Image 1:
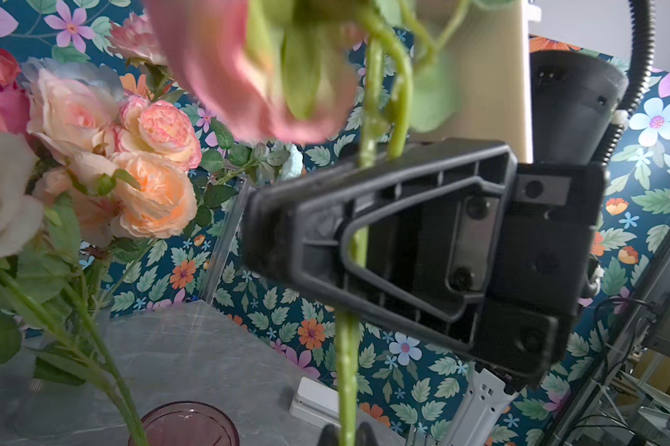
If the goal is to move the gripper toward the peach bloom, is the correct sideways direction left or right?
Left.
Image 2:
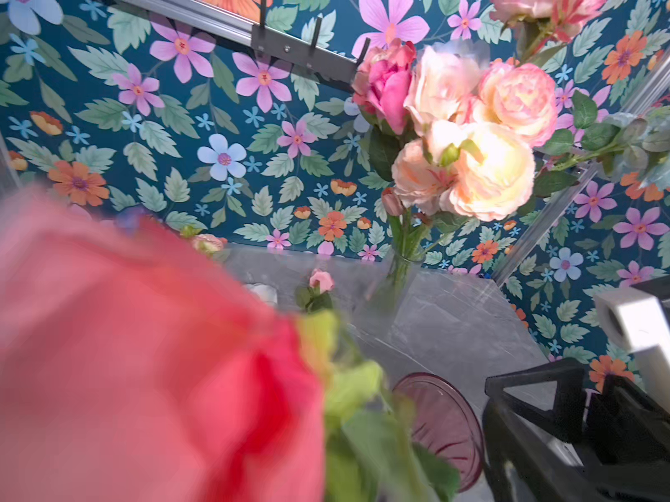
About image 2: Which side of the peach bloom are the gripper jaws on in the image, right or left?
Left.
